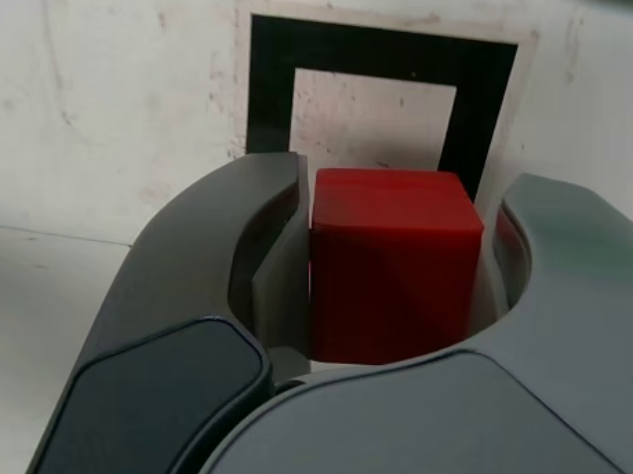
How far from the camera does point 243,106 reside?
0.696 ft

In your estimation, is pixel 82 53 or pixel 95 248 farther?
pixel 95 248

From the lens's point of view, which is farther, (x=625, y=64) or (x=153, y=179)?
(x=153, y=179)

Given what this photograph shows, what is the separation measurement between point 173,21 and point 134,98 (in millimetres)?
36

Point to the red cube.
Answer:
(390,262)

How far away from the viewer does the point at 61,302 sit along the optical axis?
27.7 centimetres

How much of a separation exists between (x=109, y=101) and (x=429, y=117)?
129mm

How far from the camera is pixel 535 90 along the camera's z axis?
201 mm

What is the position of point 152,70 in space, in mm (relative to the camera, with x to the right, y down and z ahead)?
(-64, -65, 206)

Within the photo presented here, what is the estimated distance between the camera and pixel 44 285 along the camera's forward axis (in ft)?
0.892

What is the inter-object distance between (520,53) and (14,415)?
1.134 feet

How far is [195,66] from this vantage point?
205 millimetres

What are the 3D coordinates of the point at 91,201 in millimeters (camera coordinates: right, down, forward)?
(-103, -16, 242)

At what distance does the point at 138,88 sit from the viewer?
21.1 centimetres

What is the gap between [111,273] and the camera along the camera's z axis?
264 millimetres

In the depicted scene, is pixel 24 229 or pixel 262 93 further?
pixel 24 229

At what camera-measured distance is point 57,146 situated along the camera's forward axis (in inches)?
8.96

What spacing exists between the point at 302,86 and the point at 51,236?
14.4 centimetres
